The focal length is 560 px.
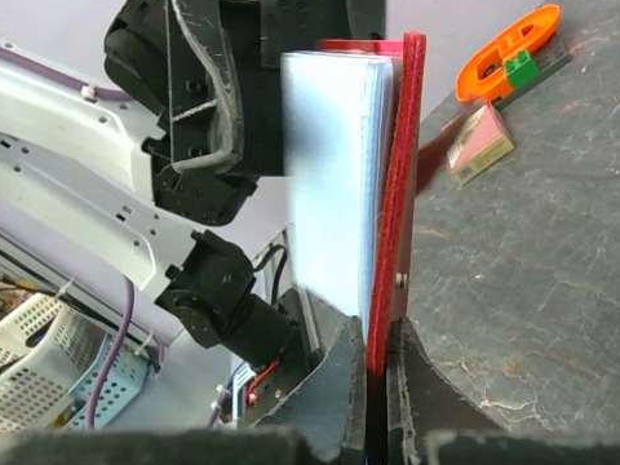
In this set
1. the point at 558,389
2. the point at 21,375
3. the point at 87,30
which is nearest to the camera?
the point at 558,389

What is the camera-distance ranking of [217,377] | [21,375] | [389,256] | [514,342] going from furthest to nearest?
[21,375] → [217,377] → [514,342] → [389,256]

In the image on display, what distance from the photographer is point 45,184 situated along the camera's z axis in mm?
492

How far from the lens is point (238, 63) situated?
0.279 m

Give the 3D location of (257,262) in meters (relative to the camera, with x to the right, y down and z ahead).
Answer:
(-0.077, 0.048, 0.877)

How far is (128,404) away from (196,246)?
0.442 meters

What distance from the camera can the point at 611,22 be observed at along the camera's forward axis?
0.551 m

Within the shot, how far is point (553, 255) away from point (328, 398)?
0.346 meters

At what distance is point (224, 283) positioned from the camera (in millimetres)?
543

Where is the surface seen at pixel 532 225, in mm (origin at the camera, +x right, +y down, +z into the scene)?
(178, -6, 428)

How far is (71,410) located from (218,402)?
34.0 cm

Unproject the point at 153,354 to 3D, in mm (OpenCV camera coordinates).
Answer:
(-244, 194, 912)

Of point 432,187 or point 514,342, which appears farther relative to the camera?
point 432,187

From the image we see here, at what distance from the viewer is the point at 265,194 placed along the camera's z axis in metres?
0.869

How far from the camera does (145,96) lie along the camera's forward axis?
375 mm

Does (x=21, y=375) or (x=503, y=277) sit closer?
(x=503, y=277)

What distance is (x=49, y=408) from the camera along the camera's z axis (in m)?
0.844

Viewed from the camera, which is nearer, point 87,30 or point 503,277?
point 503,277

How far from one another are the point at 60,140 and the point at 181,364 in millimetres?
469

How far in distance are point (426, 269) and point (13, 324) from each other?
2.686ft

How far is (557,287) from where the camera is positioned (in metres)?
0.363

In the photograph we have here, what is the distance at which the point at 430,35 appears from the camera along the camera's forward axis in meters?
0.799

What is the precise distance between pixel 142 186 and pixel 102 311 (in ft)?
1.716
